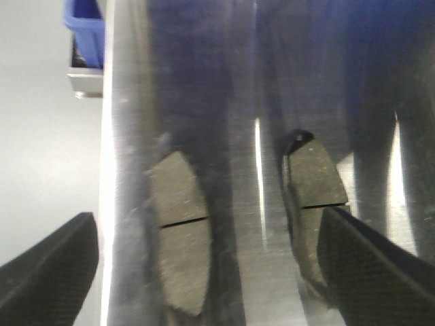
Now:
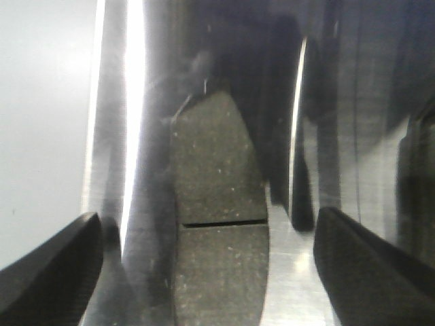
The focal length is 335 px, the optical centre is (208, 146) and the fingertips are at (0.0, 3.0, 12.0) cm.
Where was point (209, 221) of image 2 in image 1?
[174, 222]
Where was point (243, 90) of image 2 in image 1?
[189, 149]
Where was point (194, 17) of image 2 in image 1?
[158, 116]
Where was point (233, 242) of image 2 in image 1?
[189, 232]
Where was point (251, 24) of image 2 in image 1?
[191, 115]
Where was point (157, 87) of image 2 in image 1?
[140, 155]
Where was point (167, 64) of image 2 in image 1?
[145, 142]
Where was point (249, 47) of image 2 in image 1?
[191, 127]
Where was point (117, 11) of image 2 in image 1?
[114, 116]
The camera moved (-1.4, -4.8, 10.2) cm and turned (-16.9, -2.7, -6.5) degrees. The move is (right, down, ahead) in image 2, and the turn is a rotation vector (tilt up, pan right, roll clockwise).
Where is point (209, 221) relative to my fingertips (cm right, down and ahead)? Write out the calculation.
Match in image 1: (174, 222)
Lens distortion: small
Without the rotation = (174, 222) rotated by (16.9, 2.7, 6.5) degrees = (188, 119)
Shift in y = 119 - 221 = -102 px
Pixels from centre = 119 - 146 = -27 px
Depth = (focal length * move down - pixels from centre * move ahead) / shift = (335 * (-4.8) - (-27) * 10.2) / (-102) = (-1608 - (-275.4)) / (-102) = -1332.6 / (-102) = 13.1 cm
Right of the camera = (x - centre x) * depth / focal length = (209 - 208) * 13.1 / 335 = 0.0 cm
Down from the camera = (y - centre y) * depth / focal length = (221 - 146) * 13.1 / 335 = 2.9 cm
Offset = (right, down, depth) - fingertips = (0.0, 2.9, 13.1) - (0.0, 3.0, 12.0) = (0.0, -0.1, 1.1) cm
Between the fingers? maybe
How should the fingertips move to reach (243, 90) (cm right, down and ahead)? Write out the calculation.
Match in image 1: (189, 149)
Lens distortion: small
Without the rotation = (189, 149) rotated by (16.9, 2.7, 6.5) degrees = (210, 46)
Shift in y = 46 - 90 = -44 px
Pixels from centre = 46 - 146 = -100 px
Depth = (focal length * move down - pixels from centre * move ahead) / shift = (335 * (-4.8) - (-100) * 10.2) / (-44) = (-1608 - (-1020)) / (-44) = -588 / (-44) = 13.4 cm
Right of the camera = (x - centre x) * depth / focal length = (243 - 208) * 13.4 / 335 = 1.4 cm
Down from the camera = (y - centre y) * depth / focal length = (90 - 146) * 13.4 / 335 = -2.2 cm
Offset = (right, down, depth) - fingertips = (1.4, -2.2, 13.4) - (0.0, 3.0, 12.0) = (1.4, -5.2, 1.4) cm
Between the fingers? no
